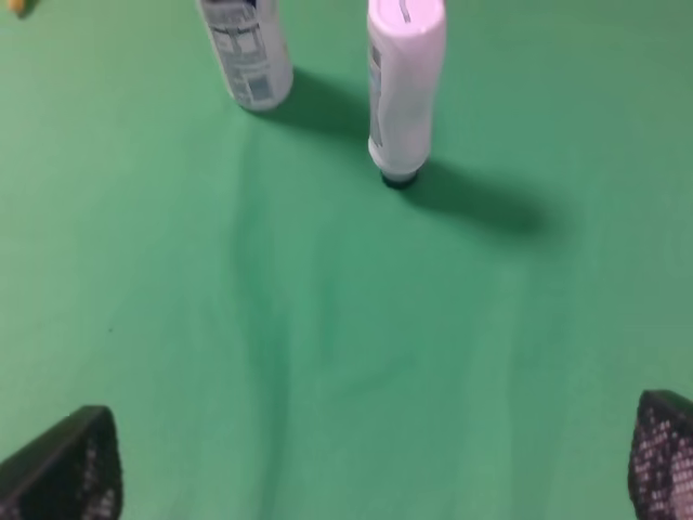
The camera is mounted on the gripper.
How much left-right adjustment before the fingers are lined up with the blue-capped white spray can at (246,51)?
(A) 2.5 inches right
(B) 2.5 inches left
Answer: (B) 2.5 inches left
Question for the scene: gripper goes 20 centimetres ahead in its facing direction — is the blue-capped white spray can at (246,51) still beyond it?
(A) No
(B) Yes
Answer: (B) Yes
